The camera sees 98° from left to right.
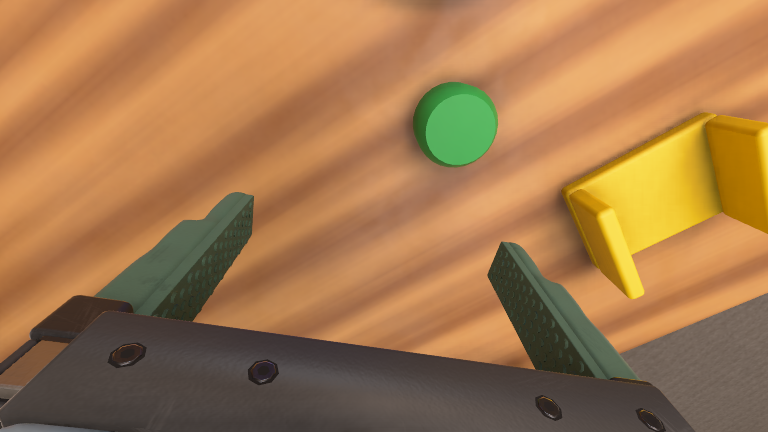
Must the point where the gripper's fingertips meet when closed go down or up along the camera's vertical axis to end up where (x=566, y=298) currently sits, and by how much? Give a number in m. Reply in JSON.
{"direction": "down", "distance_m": 0.020}

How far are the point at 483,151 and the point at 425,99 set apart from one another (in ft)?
0.14

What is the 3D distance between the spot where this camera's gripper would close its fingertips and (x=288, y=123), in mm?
92

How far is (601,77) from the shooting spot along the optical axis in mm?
188

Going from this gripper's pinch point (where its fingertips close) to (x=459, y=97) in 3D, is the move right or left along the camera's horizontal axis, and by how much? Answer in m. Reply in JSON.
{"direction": "right", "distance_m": 0.040}

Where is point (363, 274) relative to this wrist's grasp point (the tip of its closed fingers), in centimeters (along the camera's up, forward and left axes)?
(-3.2, 8.8, 1.2)

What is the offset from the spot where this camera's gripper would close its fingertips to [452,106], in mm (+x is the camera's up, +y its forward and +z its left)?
(65, 15, -37)

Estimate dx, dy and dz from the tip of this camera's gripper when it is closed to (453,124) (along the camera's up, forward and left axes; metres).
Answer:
(0.057, 0.019, -0.038)

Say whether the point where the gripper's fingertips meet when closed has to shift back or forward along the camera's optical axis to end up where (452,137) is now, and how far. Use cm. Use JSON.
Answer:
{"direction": "forward", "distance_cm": 2.1}

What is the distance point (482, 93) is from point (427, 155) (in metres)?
0.04

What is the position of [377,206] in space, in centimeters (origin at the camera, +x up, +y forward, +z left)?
(0.6, 21.8, 0.4)

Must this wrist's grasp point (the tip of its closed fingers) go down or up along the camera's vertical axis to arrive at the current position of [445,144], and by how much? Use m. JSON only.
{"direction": "up", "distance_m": 0.047}

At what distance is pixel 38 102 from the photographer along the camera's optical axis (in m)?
0.18

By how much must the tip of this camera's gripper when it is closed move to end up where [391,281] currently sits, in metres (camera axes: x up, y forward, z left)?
(-0.038, 0.092, -0.008)

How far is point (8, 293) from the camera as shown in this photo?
240 millimetres

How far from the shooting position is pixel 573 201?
201mm

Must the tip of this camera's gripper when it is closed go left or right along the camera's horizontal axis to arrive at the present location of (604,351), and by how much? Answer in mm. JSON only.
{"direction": "right", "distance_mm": 67}

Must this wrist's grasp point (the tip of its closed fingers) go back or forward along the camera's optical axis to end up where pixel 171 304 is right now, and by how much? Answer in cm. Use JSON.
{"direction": "back", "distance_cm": 6.7}

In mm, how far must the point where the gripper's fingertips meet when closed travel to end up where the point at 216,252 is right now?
68
